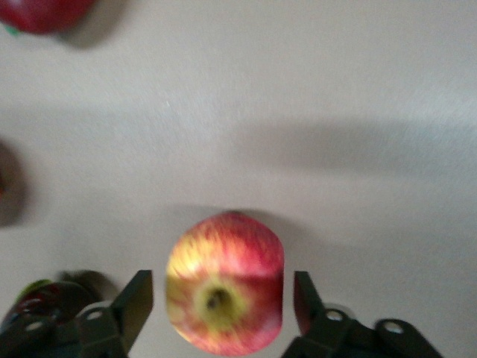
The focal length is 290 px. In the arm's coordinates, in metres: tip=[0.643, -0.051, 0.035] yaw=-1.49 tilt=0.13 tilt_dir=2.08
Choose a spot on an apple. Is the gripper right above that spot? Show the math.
Apple: pixel (224, 283)
Spot straight below the gripper: (222, 291)
Gap right in the picture: about 0.007 m
Gap up in the picture: about 0.019 m
Picture right, in the arm's axes = (cos(yaw), sin(yaw)) = (cos(-1.49), sin(-1.49)) = (0.081, -0.997)
Picture up, in the arm's axes = (-sin(yaw), cos(yaw)) = (0.997, 0.081)
Move = gap right * picture right + gap up * picture up = 0.007 * (0.081, -0.997) + 0.019 * (0.997, 0.081) = (0.020, -0.005) m
New position = tip + move = (0.643, -0.051) + (0.020, -0.005) = (0.663, -0.056) m
Length of the move = sqrt(0.020^2 + (-0.005)^2) = 0.021 m
Lined up (within 0.02 m)? 0.021 >= 0.02, so no
